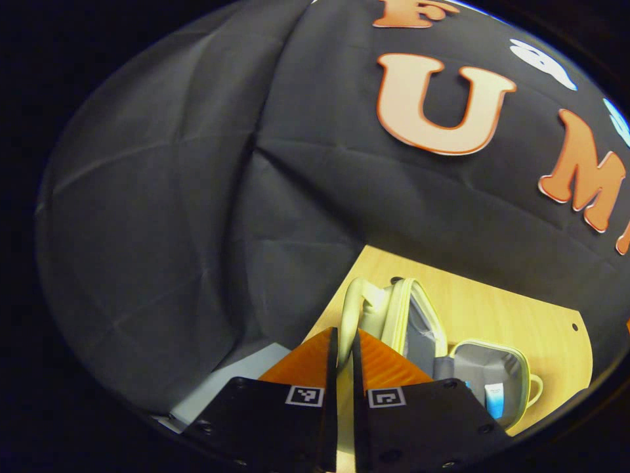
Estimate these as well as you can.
Input: Give me the depth of the surface at x=186, y=330.
Output: 52.9 cm
Input: Please determine how far apart the surface at x=350, y=173 and the surface at x=186, y=330 are.
Output: 77.4 cm
Input: nearer the camera? the surface at x=201, y=167 or the surface at x=350, y=173
Output: The surface at x=201, y=167
Input: If I'm looking through this camera, how far away is the surface at x=441, y=166?
Output: 44.7 cm
Input: Between the surface at x=466, y=152 and the surface at x=174, y=281, how much farther out is the latter?
Output: 10.6 cm
Input: distance camera the surface at x=203, y=127
Output: 42.9 cm
